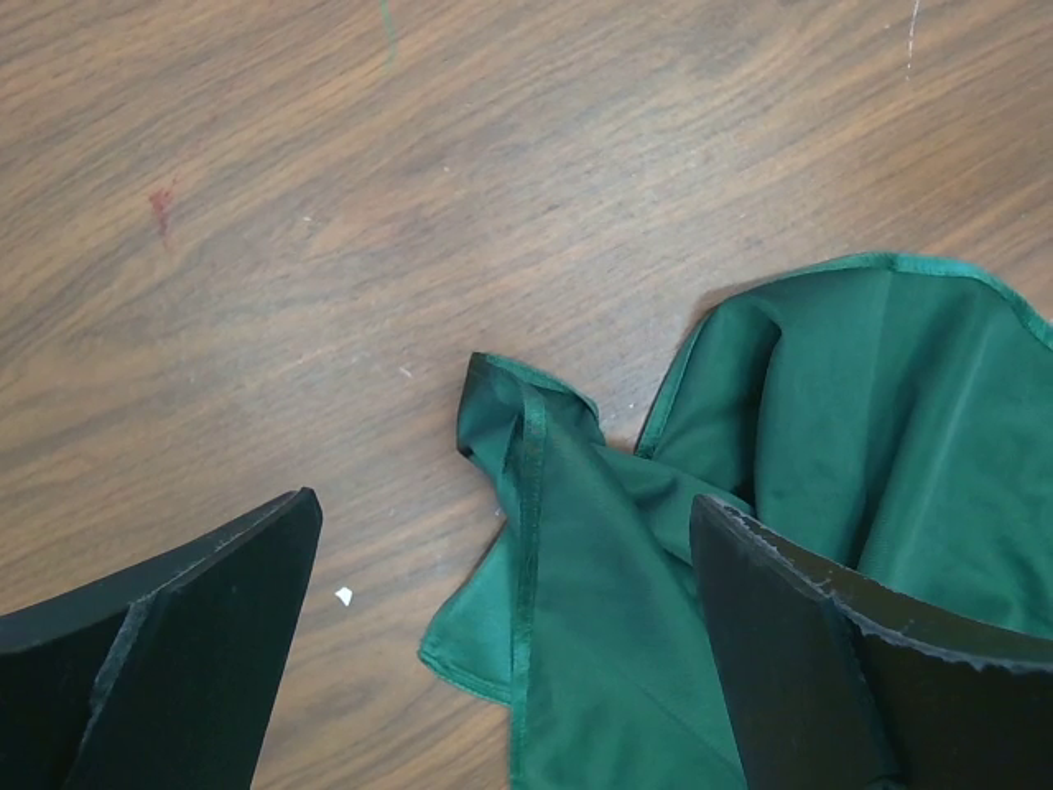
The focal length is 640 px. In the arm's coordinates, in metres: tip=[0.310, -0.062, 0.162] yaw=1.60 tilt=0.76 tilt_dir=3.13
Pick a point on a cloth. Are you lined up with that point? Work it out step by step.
Cloth: at (861, 402)
Spot straight below the gripper: (500, 433)
Offset right in the image: about 0.170 m
Offset up in the image: about 0.013 m
Image right, in the arm's axes = (cos(yaw), sin(yaw)) = (cos(1.60), sin(1.60)) = (-0.029, 1.000)
Image up, in the arm's axes = (-sin(yaw), cos(yaw)) = (-1.000, -0.029)
Move = offset right * image right + offset up * image up = 0.170 * (-0.029, 1.000) + 0.013 * (-1.000, -0.029) = (-0.018, 0.170) m
Target = tip + move = (0.310, -0.062) + (-0.018, 0.170) = (0.292, 0.108) m
Length of the move = sqrt((-0.018)^2 + 0.170^2) = 0.171 m
Lined up (within 0.02 m)? 0.171 >= 0.02, so no
